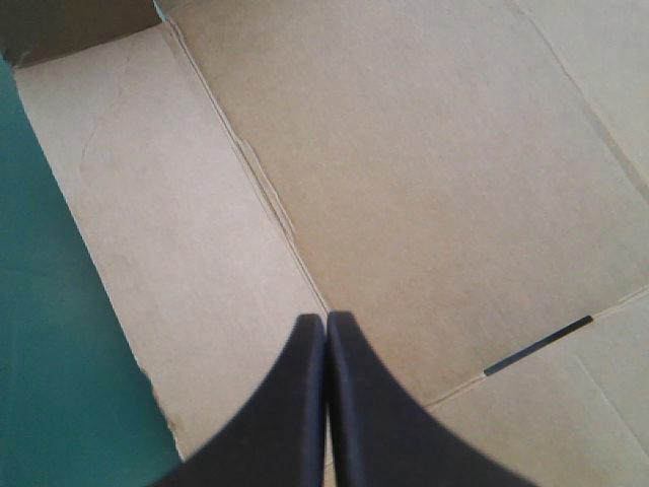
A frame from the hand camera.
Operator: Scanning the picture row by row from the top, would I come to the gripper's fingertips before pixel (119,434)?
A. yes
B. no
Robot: A
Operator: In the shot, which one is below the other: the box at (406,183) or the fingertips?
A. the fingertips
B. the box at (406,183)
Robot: A
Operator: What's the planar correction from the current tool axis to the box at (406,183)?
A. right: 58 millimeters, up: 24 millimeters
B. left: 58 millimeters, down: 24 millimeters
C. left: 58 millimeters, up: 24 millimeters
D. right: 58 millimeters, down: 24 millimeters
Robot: D
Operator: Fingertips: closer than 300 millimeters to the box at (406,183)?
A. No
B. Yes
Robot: B
